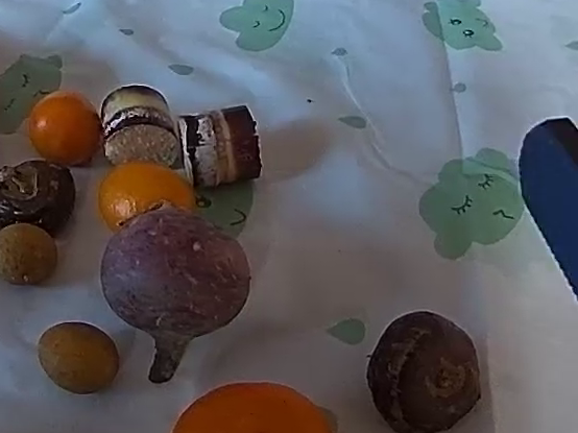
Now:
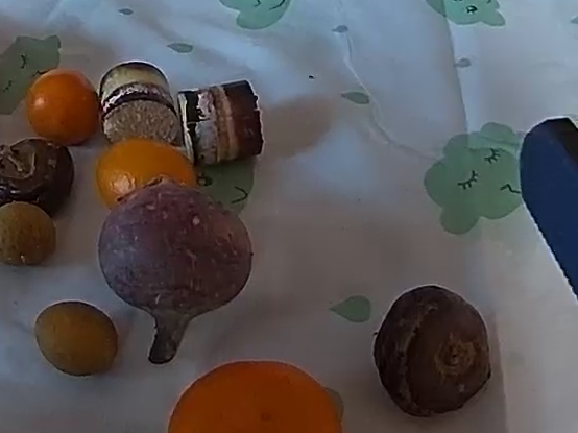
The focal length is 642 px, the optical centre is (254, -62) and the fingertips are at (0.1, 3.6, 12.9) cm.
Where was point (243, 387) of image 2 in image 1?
[241, 407]
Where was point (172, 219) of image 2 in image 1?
[173, 244]
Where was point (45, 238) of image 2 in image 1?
[47, 258]
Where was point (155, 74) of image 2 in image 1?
[156, 98]
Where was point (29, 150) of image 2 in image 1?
[31, 171]
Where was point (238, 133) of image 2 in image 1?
[237, 157]
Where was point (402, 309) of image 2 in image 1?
[395, 333]
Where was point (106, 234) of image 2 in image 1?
[109, 257]
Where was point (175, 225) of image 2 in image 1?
[176, 251]
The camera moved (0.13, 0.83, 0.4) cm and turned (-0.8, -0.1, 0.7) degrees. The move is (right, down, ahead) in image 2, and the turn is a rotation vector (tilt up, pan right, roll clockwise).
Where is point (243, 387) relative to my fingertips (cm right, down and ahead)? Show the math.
Match in image 1: (241, 407)
Lens distortion: too large to triangulate
Estimated depth ≈ 14.2 cm
Right of the camera ≈ -0.3 cm
Down from the camera ≈ 12.1 cm
Offset = (right, down, depth) - fingertips = (-0.3, 12.1, 14.2) - (0.1, 3.6, 12.9) = (-0.4, 8.5, 1.3) cm
Between the fingers? no
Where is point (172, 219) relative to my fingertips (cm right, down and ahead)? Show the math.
Match in image 1: (173, 244)
Lens distortion: too large to triangulate
Estimated depth ≈ 18.5 cm
Right of the camera ≈ -2.6 cm
Down from the camera ≈ 8.8 cm
Offset = (right, down, depth) - fingertips = (-2.6, 8.8, 18.5) - (0.1, 3.6, 12.9) = (-2.7, 5.2, 5.6) cm
Between the fingers? no
